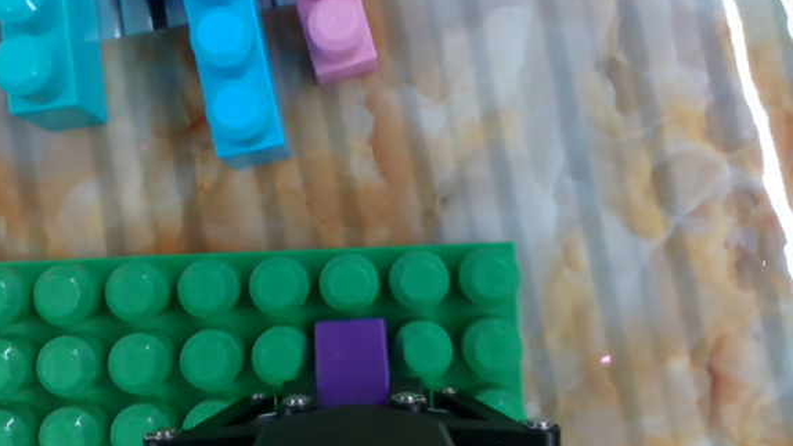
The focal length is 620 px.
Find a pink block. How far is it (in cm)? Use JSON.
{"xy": [332, 39], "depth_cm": 28.7}
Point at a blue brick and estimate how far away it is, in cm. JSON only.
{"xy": [229, 43], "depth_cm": 26.8}
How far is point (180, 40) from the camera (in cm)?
32.6
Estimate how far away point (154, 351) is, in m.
0.226
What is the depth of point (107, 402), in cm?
23.8
